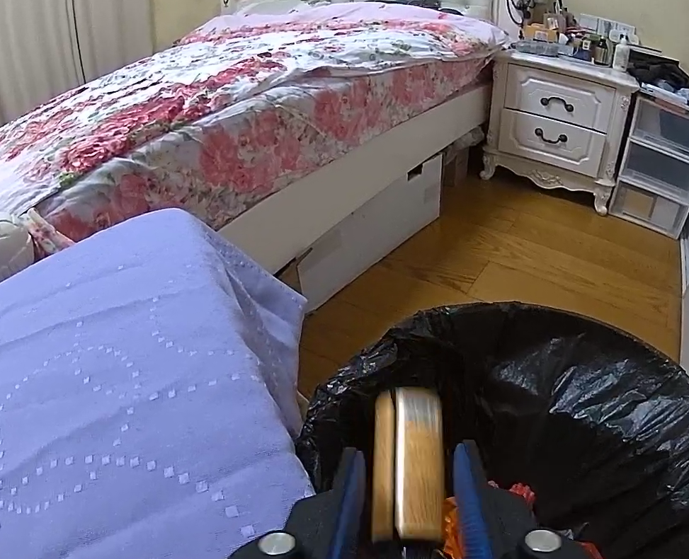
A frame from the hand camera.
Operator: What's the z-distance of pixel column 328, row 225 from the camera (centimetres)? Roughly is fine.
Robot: 101 cm
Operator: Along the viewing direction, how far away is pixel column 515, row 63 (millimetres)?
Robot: 1376 mm
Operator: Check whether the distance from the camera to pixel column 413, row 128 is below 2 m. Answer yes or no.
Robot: Yes
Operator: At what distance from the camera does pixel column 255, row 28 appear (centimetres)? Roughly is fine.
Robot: 181 cm
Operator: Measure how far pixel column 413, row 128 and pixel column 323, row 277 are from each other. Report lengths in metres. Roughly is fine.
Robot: 0.48 m
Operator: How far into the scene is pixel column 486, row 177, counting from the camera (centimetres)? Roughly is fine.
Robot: 169 cm
